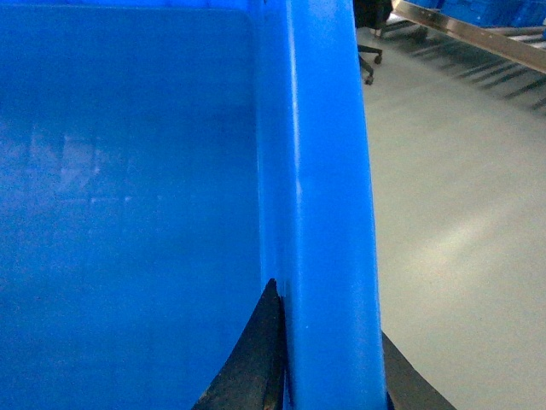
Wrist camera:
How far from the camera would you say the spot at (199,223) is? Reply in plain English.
Looks like 22.0cm.
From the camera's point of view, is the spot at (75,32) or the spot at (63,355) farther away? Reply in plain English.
The spot at (75,32) is deeper.
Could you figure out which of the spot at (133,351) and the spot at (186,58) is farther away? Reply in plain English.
Looks like the spot at (186,58).
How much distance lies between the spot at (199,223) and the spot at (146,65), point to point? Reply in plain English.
Just about 12.3cm.
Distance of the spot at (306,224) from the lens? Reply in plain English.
Around 6.5cm.
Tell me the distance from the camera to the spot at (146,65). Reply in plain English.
The depth is 24.5cm.
